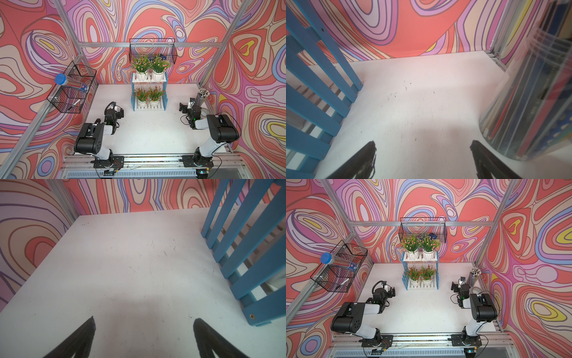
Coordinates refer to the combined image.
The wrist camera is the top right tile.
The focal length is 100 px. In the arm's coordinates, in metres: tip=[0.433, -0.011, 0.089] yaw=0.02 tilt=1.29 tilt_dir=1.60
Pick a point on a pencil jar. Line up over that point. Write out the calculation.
Pencil jar: at (533, 101)
Spot straight below the gripper: (428, 168)
Offset right in the image ≈ 0.114 m
Offset up in the image ≈ 0.035 m
Image right, in the arm's axes = (cos(yaw), sin(yaw)) = (cos(0.02), sin(0.02)) = (1.000, 0.020)
Image up, in the arm's axes = (-sin(yaw), cos(yaw)) = (-0.020, 1.000)
Move = offset right × image right + offset up × image up = 0.114 × (1.000, 0.020) + 0.035 × (-0.020, 1.000) = (0.113, 0.037) m
Goal = tip + move = (0.433, -0.011) + (0.113, 0.037) = (0.546, 0.026) m
Distance to move = √(0.113² + 0.037²) = 0.119 m
Lined up before the move (within 0.02 m)? 0.119 ≥ 0.02, so no
